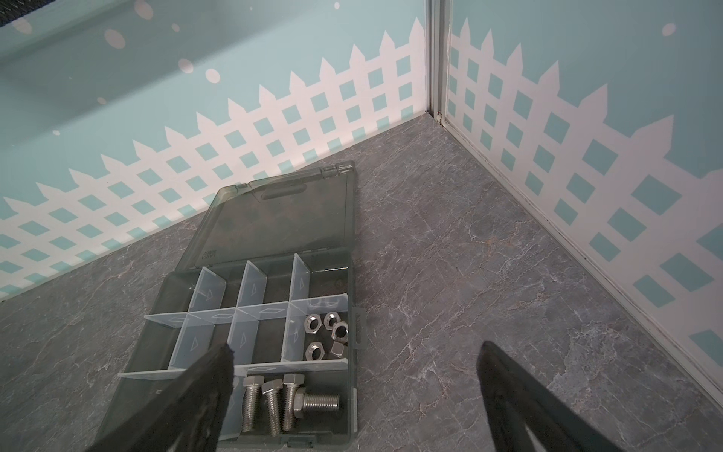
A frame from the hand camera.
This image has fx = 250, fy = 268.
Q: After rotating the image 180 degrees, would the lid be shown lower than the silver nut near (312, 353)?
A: yes
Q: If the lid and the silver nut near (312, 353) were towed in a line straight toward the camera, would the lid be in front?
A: no
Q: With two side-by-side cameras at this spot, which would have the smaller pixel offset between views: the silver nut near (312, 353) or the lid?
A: the lid
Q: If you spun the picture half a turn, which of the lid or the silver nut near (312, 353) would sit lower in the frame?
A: the lid
